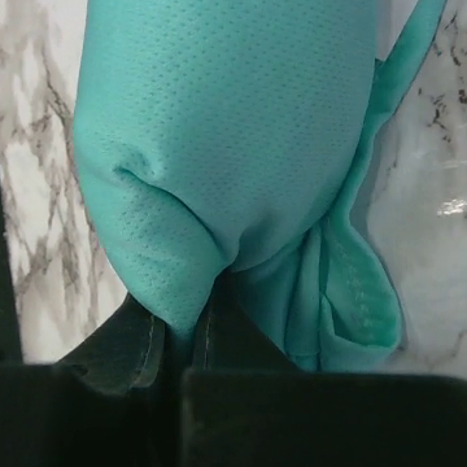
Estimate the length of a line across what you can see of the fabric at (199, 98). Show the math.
Actual size ≈ 7.1 cm
Edges: (80, 78), (378, 129)
Apparent size = √((378 - 80)² + (129 - 78)²) = 302 px
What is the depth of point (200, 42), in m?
0.092
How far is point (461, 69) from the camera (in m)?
0.113
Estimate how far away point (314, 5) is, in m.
0.096
